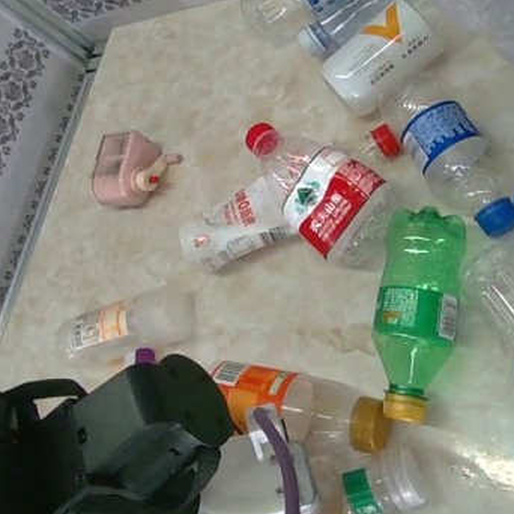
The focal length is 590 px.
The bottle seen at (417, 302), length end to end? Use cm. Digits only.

16.0

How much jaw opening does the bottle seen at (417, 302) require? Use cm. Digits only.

5.8

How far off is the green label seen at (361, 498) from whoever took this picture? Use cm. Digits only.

41.4

